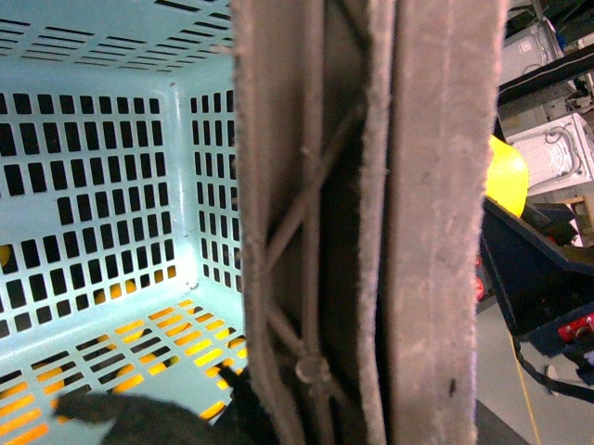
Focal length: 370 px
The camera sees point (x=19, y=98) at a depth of 24 cm.
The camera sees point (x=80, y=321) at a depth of 31 cm.
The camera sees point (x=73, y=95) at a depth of 26 cm.
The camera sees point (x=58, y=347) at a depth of 29 cm.
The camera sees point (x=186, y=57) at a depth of 26 cm.
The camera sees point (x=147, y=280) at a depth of 34 cm.
